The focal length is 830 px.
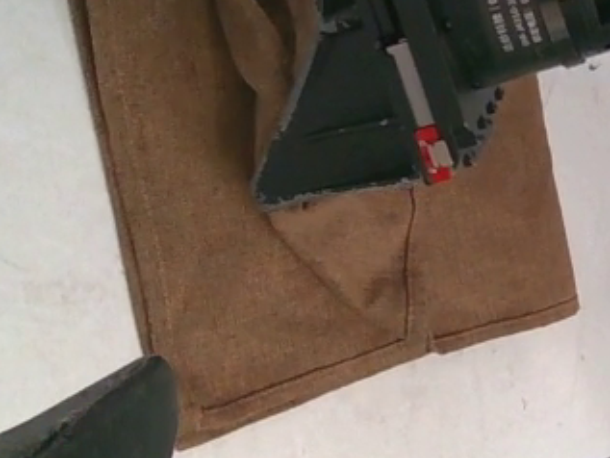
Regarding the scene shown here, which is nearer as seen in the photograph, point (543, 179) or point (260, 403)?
point (260, 403)

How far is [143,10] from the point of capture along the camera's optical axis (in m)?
0.349

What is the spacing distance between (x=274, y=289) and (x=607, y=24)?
0.186 meters

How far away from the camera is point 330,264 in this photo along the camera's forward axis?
0.392 metres

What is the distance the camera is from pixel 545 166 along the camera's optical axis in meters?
0.479

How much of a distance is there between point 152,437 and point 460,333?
314mm

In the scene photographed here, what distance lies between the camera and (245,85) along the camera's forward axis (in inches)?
14.65

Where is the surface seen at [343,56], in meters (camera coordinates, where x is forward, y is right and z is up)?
(0.303, 0.015, 0.062)

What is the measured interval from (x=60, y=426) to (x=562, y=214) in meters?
0.423

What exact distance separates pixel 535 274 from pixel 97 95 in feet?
0.868

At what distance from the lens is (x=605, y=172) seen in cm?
51.3

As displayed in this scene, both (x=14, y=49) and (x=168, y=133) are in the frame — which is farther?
(x=168, y=133)

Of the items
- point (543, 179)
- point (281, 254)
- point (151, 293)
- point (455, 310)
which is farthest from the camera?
point (543, 179)

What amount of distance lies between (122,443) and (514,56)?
0.194m

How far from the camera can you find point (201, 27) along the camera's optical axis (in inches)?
14.27

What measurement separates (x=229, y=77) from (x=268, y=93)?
17 millimetres

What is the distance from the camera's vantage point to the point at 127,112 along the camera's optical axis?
1.127 feet

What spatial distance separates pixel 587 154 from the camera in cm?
50.4

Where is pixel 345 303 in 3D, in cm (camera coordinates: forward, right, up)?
(39.5, 2.0, -3.6)

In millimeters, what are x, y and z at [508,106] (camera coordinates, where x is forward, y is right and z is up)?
(463, 116, 69)

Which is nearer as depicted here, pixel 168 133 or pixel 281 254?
pixel 168 133

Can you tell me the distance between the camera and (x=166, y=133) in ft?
1.154

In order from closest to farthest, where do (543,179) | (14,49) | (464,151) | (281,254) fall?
(464,151) → (14,49) → (281,254) → (543,179)
